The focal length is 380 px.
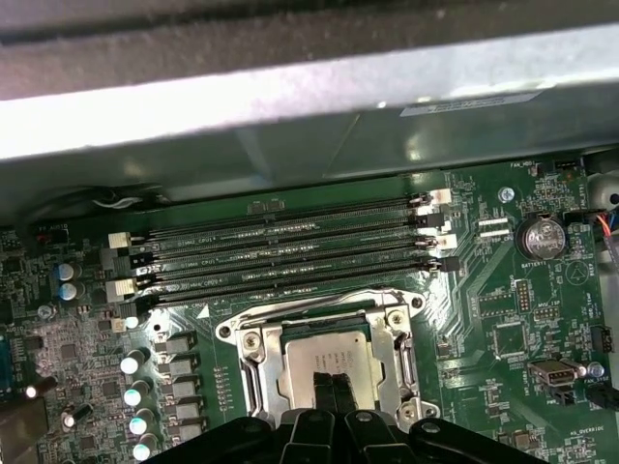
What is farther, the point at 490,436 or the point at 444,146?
the point at 490,436

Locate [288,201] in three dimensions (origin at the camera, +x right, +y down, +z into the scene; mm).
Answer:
(-10, -17, 185)

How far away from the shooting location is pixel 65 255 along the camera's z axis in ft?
0.59

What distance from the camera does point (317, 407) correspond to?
131mm

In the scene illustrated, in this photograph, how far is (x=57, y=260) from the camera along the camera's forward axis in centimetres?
18.1

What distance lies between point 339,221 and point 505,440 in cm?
14.0

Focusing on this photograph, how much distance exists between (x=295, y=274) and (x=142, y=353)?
0.08m

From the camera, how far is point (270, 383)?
7.10 inches

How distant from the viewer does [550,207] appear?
192 millimetres

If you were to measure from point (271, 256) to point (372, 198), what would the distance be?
57 millimetres

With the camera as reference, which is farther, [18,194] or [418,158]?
[418,158]

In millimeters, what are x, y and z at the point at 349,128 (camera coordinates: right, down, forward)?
(10, -26, 94)

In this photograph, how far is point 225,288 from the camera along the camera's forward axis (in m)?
0.18

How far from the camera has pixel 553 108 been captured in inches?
3.91

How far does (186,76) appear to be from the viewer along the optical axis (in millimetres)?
35

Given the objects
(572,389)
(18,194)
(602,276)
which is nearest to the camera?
(18,194)

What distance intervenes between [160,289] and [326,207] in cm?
8.8

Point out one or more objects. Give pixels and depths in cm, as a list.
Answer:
- seated cpu (308,362): 18.1 cm
